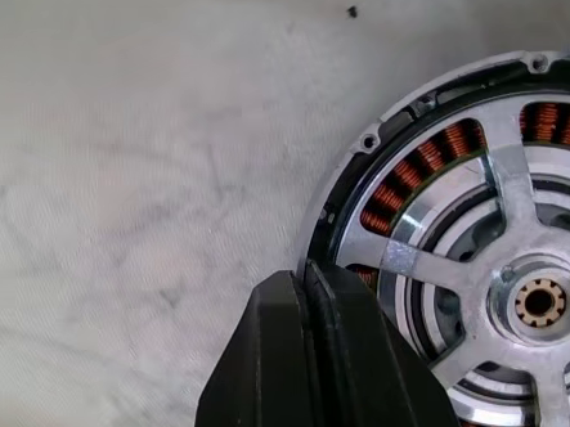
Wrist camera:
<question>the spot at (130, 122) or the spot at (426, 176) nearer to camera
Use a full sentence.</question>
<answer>Measured from the camera, the closer of the spot at (130, 122) and the spot at (426, 176) is the spot at (426, 176).</answer>
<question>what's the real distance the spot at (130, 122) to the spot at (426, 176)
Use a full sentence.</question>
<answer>The straight-line distance between the spot at (130, 122) and the spot at (426, 176) is 0.077 meters.</answer>
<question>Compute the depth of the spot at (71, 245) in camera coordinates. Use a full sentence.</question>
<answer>The distance between the camera and the spot at (71, 245) comes out to 0.139 meters.</answer>
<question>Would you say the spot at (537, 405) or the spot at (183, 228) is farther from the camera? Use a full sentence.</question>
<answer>Of the spot at (537, 405) and the spot at (183, 228), the more remote from the camera is the spot at (183, 228).</answer>
